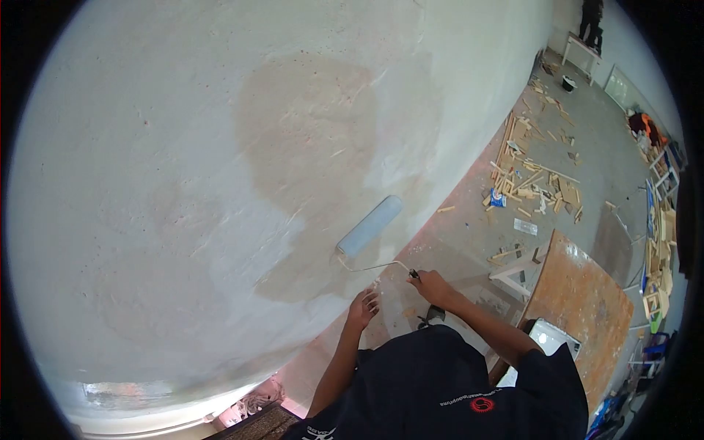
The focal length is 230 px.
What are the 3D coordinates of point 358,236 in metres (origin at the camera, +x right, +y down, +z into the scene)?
(0.021, 0.044, 0.651)

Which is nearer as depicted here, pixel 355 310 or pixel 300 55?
pixel 300 55

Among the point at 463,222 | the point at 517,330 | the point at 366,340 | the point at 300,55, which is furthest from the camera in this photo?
the point at 463,222

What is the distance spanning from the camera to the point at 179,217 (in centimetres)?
22.8

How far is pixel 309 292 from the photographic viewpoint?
0.724 m

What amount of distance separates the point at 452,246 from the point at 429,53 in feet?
4.299

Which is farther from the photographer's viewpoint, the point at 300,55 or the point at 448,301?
the point at 448,301

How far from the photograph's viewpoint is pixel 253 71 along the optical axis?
0.628ft

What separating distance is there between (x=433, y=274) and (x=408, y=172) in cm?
33.6

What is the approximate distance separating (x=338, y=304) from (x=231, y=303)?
0.758 metres

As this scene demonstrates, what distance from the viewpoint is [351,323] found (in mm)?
548

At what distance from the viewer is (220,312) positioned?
16.11 inches

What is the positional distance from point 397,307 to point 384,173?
1.081 metres

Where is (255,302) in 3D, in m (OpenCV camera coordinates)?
(-0.240, 0.204, 0.502)

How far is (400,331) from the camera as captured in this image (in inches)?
51.58

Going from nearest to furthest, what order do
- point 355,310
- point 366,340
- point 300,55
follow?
point 300,55, point 355,310, point 366,340

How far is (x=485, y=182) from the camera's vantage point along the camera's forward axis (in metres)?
1.516

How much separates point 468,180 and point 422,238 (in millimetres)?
607

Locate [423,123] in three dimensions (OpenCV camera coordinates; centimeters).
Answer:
(19.9, -27.0, 55.3)

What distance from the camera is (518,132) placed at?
1592 millimetres

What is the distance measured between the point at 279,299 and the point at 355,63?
1.954 ft

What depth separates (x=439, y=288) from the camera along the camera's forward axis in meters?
0.457

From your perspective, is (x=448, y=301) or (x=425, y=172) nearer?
(x=448, y=301)
